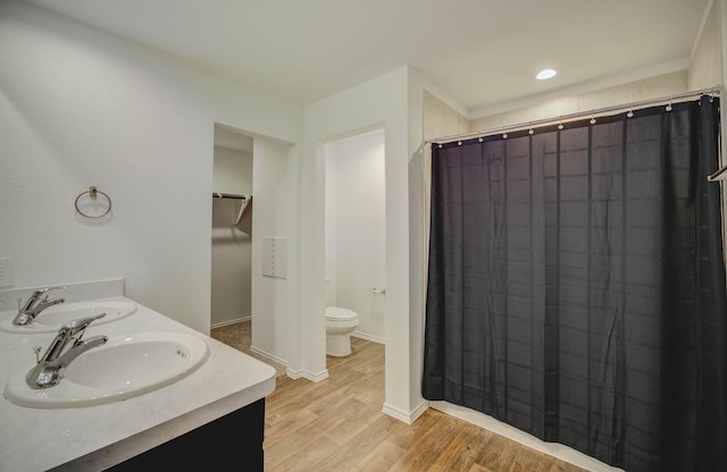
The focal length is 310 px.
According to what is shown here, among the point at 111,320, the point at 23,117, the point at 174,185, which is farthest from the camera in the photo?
the point at 174,185

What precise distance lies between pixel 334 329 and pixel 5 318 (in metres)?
2.27

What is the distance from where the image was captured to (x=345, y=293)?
397 cm

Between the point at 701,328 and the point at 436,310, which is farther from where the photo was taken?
the point at 436,310

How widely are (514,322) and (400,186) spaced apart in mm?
1144

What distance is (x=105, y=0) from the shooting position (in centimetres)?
150

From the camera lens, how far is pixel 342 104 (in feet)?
8.15

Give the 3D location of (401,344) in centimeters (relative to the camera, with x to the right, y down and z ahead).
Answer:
(27, 76, 213)

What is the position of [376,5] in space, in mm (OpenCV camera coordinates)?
(66, -1166, 1541)

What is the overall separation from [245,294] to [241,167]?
1.85 meters

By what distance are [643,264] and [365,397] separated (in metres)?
1.99

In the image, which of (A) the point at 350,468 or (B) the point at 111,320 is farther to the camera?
(A) the point at 350,468

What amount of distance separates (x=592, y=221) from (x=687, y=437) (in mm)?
1051

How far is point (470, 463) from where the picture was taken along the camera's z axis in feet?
5.63

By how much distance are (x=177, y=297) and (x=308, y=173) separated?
1415mm

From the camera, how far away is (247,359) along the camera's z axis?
0.93 metres

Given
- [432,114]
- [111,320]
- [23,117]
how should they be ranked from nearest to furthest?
[111,320], [23,117], [432,114]

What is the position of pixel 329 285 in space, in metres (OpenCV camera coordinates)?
(-0.43, 0.64, 3.96)

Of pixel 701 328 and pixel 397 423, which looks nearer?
pixel 701 328

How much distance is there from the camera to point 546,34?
1.78 metres

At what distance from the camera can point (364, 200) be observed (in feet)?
12.4

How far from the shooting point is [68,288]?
1578 mm

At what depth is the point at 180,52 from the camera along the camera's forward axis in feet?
6.38
